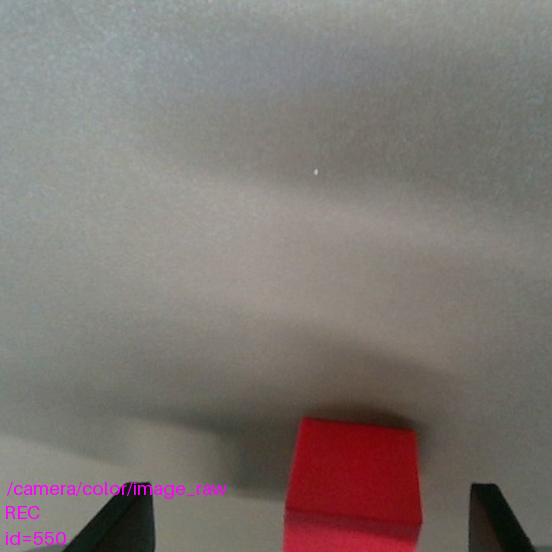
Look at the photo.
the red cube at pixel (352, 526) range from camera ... 12.6 cm
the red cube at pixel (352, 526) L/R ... Right
